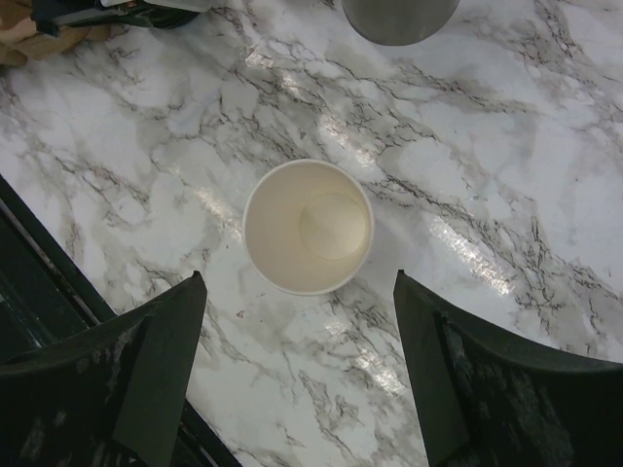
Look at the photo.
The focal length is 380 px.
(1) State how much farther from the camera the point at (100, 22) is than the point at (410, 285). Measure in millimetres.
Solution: 185
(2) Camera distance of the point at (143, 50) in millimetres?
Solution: 392
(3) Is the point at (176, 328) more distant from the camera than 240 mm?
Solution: no
